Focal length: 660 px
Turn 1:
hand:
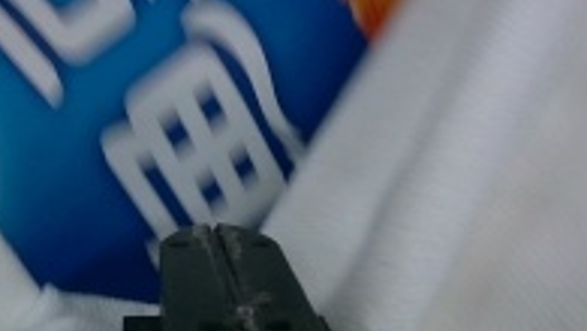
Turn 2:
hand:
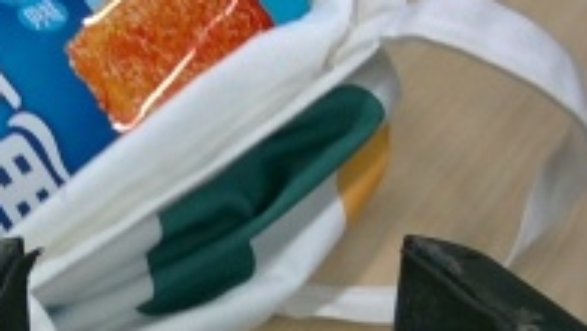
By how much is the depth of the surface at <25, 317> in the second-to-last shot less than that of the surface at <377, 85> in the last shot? 177 mm
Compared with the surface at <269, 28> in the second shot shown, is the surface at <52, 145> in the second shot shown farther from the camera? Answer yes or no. no
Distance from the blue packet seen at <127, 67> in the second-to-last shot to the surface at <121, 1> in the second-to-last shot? 12 mm
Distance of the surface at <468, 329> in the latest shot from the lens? 86 mm
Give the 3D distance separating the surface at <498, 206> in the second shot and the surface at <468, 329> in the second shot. 273 mm
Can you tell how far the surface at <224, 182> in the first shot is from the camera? 114 mm
